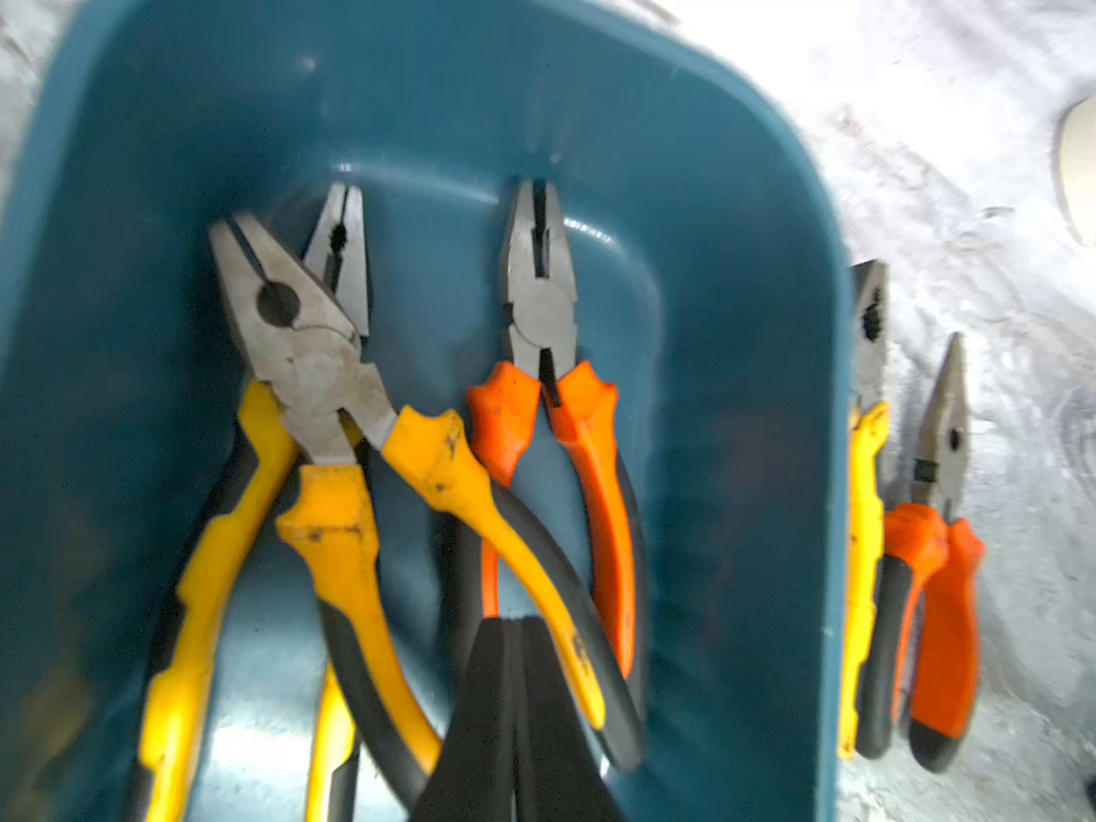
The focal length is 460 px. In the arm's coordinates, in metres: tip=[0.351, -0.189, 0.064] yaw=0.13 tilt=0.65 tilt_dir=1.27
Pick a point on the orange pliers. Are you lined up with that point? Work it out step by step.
Orange pliers: pixel (932, 546)
Spot straight below the gripper: (481, 600)
Offset right in the picture: about 0.176 m
Offset up in the picture: about 0.003 m
Picture right, in the arm's axes = (cos(yaw), sin(yaw)) = (cos(0.13), sin(0.13)) = (0.992, 0.130)
Picture up, in the arm's axes = (-sin(yaw), cos(yaw)) = (-0.130, 0.992)
Move = offset right * picture right + offset up * picture up = 0.176 * (0.992, 0.130) + 0.003 * (-0.130, 0.992) = (0.174, 0.026) m
Target = tip + move = (0.351, -0.189) + (0.174, 0.026) = (0.525, -0.163) m
Length of the move = sqrt(0.174^2 + 0.026^2) = 0.176 m
Lined up (within 0.02 m)? 0.176 >= 0.02, so no
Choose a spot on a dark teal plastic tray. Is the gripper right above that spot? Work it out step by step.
Dark teal plastic tray: pixel (211, 107)
Spot straight below the gripper: (481, 600)
Offset right in the picture: about -0.065 m
Offset up in the picture: about 0.107 m
Picture right, in the arm's axes = (cos(yaw), sin(yaw)) = (cos(0.13), sin(0.13)) = (0.992, 0.130)
Picture up, in the arm's axes = (-sin(yaw), cos(yaw)) = (-0.130, 0.992)
Move = offset right * picture right + offset up * picture up = -0.065 * (0.992, 0.130) + 0.107 * (-0.130, 0.992) = (-0.078, 0.098) m
Target = tip + move = (0.351, -0.189) + (-0.078, 0.098) = (0.273, -0.091) m
Length of the move = sqrt((-0.078)^2 + 0.098^2) = 0.125 m
Lined up (within 0.02 m)? 0.125 >= 0.02, so no
